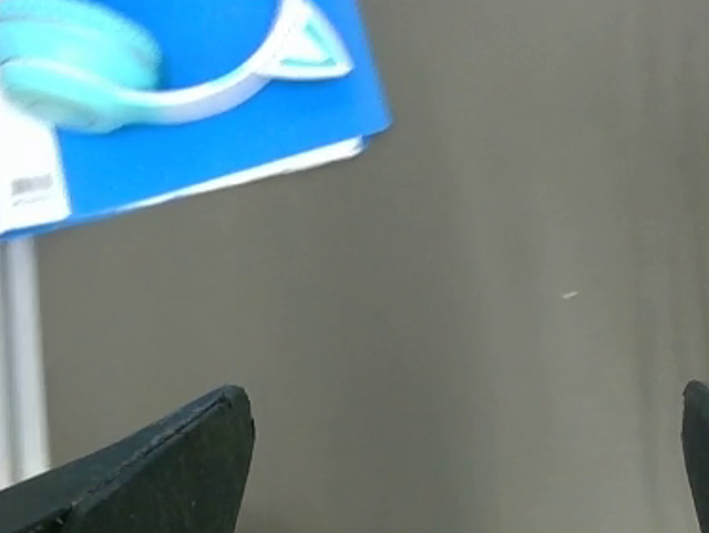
From where the picture was taken, the spot at pixel (637, 71) is about seventeen inches away.
From where the picture was taken, the spot at pixel (708, 139) is about seventeen inches away.
From where the picture was taken, the spot at pixel (357, 137) is about eighteen inches away.
